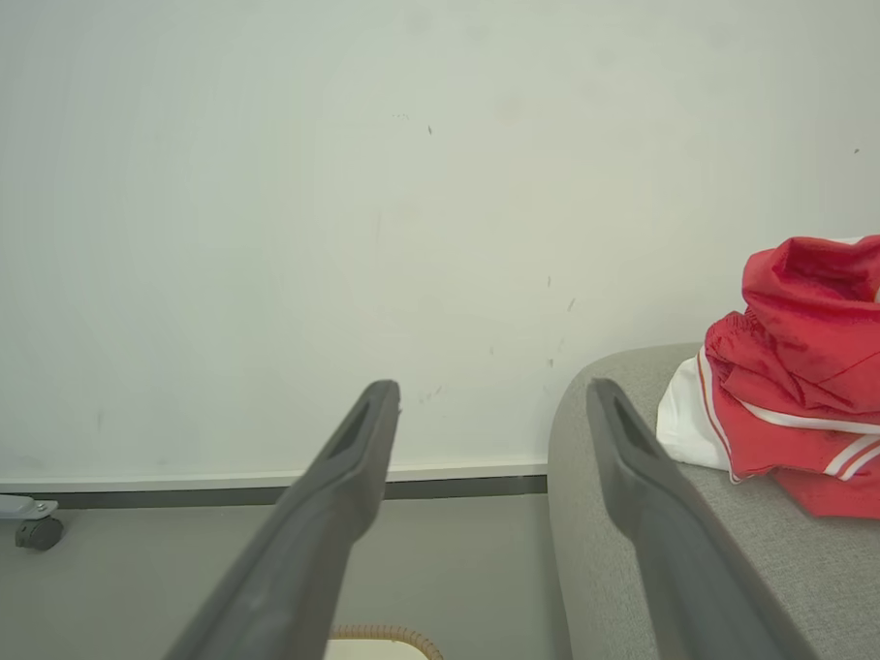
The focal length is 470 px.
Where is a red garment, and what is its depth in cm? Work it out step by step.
Pixel: (838, 361)
Edges: (828, 515), (838, 243)
Span in pixels = √((838 − 828)² + (515 − 243)²) = 272 px
Real span ≈ 17.1 cm
Depth = focal length × real span / span in pixels = 470 × 17.1 / 272 = 29.5 cm
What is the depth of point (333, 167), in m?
0.62
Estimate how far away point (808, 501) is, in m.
0.30
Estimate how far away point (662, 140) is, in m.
0.60
